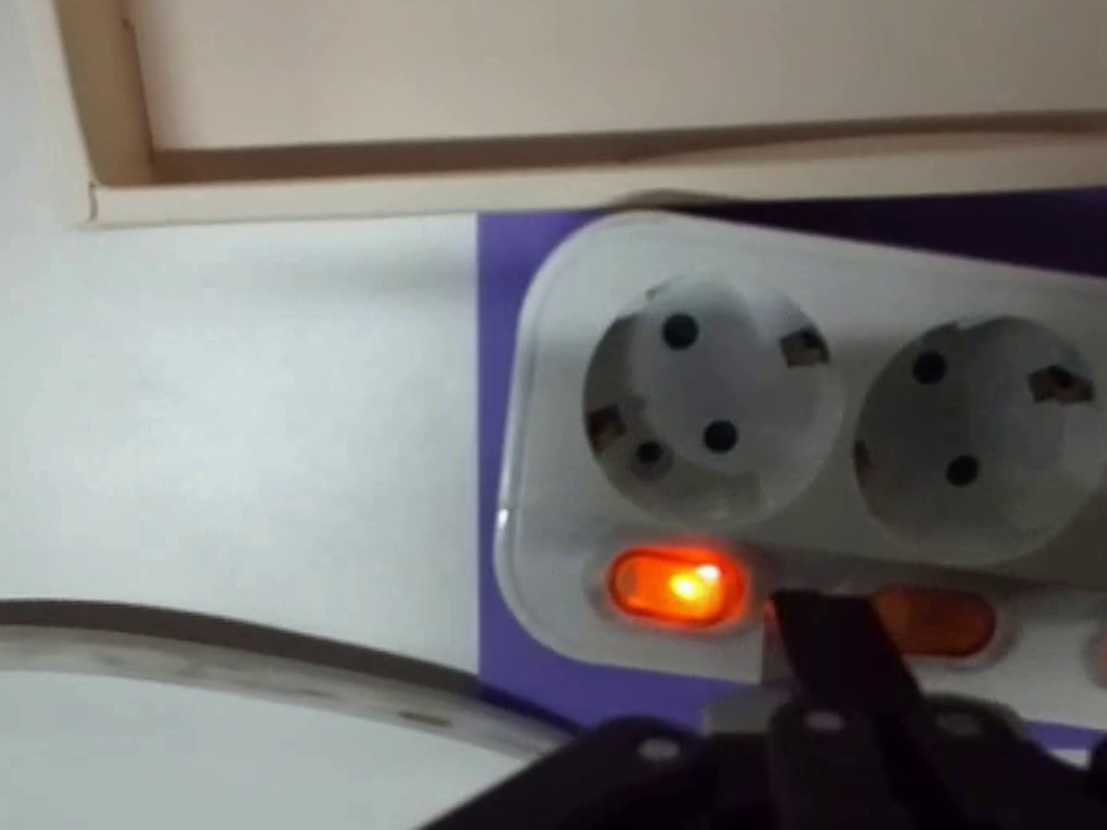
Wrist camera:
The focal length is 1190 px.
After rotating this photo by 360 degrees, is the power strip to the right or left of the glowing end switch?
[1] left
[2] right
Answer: 2
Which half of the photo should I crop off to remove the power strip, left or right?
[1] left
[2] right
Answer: 2
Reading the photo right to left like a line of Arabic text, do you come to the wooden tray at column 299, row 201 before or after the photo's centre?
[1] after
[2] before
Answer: 1
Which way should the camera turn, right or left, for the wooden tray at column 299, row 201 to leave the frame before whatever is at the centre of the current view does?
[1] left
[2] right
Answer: 2
